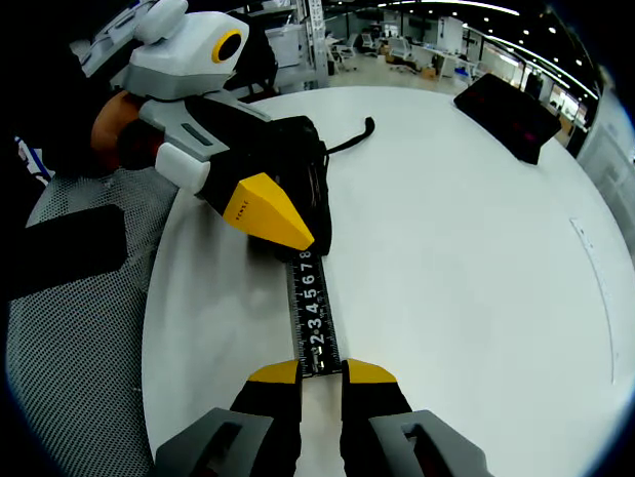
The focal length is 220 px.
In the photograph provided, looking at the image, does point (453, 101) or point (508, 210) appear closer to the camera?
point (508, 210)

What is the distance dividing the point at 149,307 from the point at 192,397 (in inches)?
3.78

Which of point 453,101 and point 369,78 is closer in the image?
point 453,101

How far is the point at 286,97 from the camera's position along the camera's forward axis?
397mm

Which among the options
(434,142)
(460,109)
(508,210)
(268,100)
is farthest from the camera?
(268,100)

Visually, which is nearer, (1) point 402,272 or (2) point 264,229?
(2) point 264,229

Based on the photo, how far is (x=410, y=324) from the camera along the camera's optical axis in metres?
0.129

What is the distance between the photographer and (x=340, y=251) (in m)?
0.167

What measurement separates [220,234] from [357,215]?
0.127m

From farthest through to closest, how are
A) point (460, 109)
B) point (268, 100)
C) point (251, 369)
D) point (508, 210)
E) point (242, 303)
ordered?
point (268, 100)
point (460, 109)
point (508, 210)
point (242, 303)
point (251, 369)

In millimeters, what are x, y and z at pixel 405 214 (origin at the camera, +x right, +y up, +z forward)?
(78, 22, 181)

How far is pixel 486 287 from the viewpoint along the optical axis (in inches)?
5.29

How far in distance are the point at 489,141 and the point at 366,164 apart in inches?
10.24

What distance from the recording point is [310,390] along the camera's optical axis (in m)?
0.112

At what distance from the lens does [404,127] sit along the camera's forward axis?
27.1 cm

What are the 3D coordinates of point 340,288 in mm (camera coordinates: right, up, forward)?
(16, -36, 150)

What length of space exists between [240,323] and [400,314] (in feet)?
0.373

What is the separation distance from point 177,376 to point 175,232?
0.148 meters

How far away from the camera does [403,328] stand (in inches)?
5.07

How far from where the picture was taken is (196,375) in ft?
0.391

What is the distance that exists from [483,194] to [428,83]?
3541 mm

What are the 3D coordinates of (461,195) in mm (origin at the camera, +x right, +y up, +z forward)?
(151, 48, 190)

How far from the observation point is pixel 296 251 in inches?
6.04
